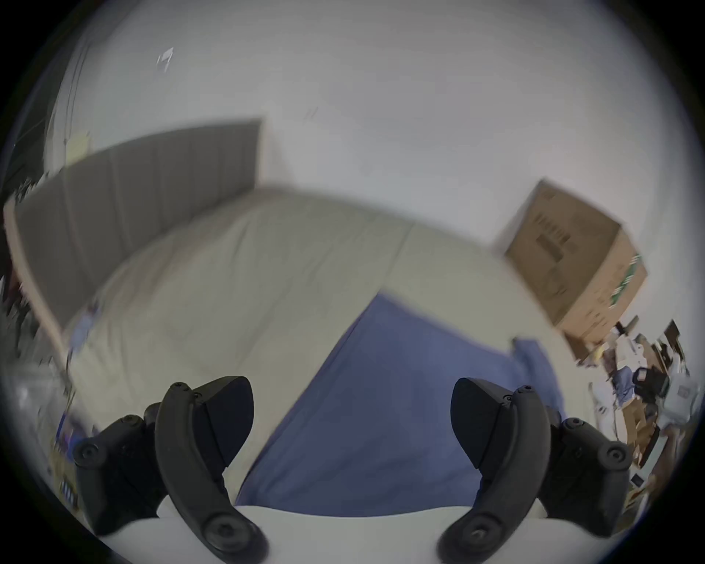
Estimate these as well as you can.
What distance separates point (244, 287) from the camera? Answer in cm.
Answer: 42.6
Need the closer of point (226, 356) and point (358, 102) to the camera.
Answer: point (226, 356)
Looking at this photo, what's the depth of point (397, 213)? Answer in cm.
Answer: 102.0
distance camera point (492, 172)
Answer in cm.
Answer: 80.2
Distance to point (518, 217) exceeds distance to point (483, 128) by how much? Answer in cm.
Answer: 21.8
